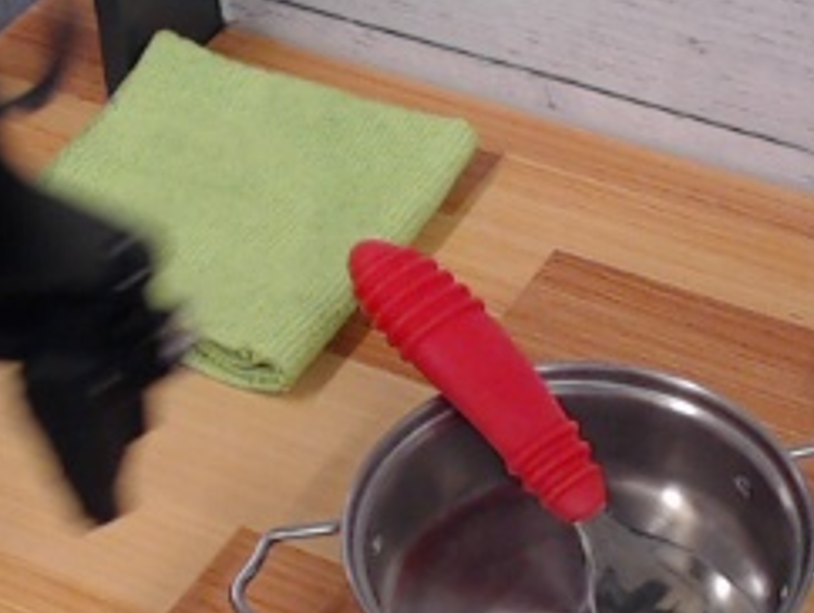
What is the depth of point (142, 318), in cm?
34.4
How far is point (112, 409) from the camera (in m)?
0.352
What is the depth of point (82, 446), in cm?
35.7
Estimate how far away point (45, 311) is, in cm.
34.0
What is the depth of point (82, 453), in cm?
35.9
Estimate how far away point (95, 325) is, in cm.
34.1
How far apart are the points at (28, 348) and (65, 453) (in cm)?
2.3
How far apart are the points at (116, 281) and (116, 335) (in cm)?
1.8
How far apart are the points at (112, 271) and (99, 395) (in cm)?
2.6
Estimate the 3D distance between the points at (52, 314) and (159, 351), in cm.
1.9
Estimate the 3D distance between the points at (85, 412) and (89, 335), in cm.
1.5
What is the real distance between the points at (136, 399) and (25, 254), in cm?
5.6
